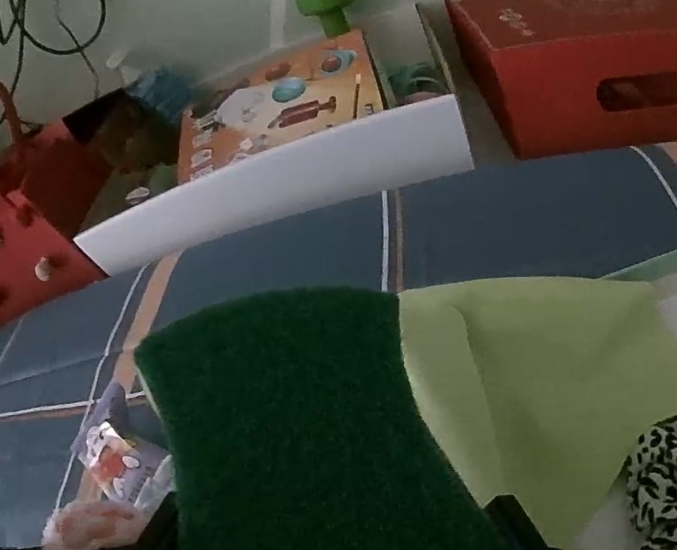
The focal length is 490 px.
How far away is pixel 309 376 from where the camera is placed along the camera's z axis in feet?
0.38

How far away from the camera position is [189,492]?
0.10 meters

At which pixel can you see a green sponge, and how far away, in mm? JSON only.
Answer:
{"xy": [311, 486], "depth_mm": 95}

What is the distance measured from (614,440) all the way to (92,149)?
0.61m

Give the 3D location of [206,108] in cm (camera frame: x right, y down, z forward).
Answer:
(-15.2, -20.1, 54.3)

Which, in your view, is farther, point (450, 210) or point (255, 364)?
point (450, 210)

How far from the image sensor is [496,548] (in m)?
0.09

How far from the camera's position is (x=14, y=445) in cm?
34.1

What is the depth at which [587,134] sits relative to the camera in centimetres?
39.9

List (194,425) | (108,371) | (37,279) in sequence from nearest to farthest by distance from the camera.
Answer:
(194,425), (108,371), (37,279)

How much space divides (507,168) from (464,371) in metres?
0.21

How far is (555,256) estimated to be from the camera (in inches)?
10.73

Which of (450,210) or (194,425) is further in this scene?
(450,210)

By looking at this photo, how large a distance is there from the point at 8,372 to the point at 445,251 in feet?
1.45

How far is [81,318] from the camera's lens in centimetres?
42.6

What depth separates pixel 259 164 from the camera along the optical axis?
1.351ft

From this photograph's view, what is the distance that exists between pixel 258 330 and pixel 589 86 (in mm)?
402

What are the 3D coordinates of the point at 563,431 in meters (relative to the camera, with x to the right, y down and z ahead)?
(0.100, 0.066, 0.193)
